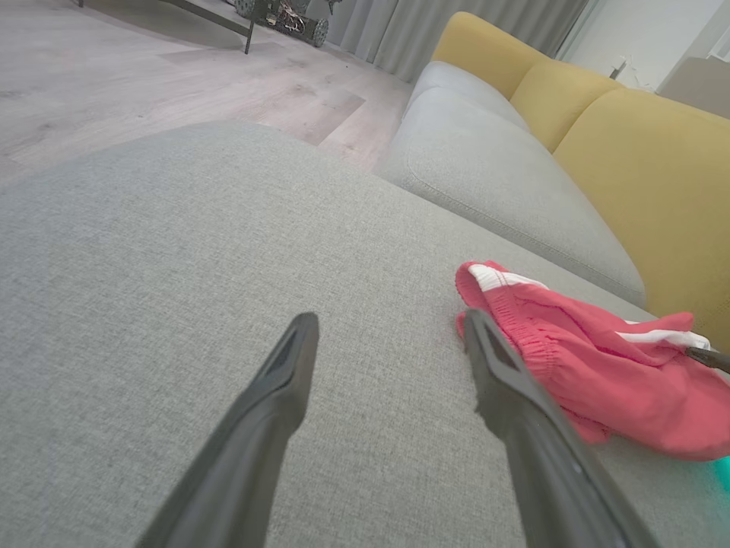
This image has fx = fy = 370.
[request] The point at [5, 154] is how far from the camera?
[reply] 77.9 centimetres
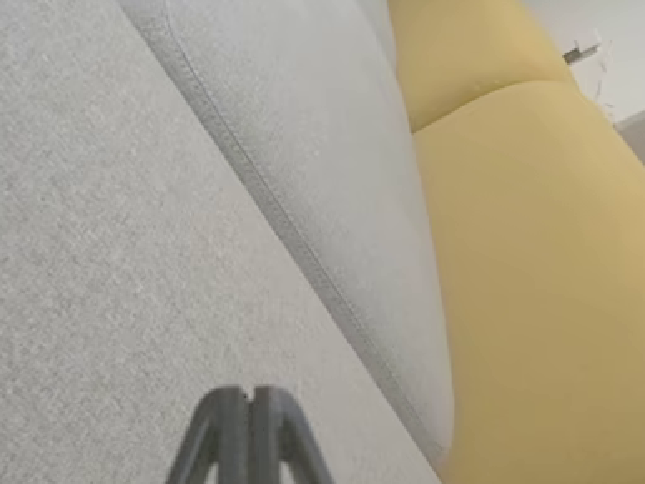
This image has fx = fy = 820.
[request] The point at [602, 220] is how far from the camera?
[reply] 116.2 centimetres
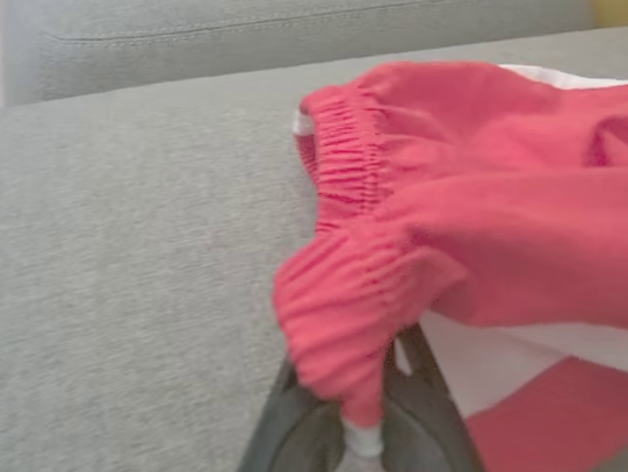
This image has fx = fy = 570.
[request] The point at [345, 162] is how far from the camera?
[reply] 16.7 centimetres
